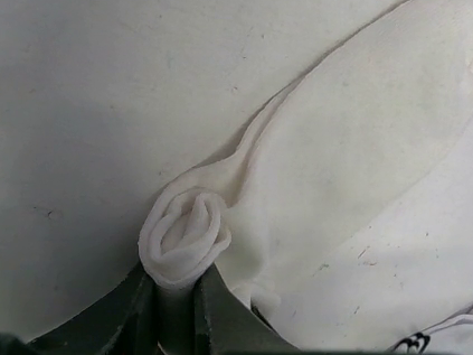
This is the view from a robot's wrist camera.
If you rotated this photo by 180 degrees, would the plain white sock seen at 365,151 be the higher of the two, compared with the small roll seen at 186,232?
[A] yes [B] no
B

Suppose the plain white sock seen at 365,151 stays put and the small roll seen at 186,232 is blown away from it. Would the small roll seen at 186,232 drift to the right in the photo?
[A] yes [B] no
B

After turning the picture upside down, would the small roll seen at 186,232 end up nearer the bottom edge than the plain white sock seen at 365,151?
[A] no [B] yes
A

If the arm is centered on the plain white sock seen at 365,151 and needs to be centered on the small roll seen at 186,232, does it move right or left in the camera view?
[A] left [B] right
A

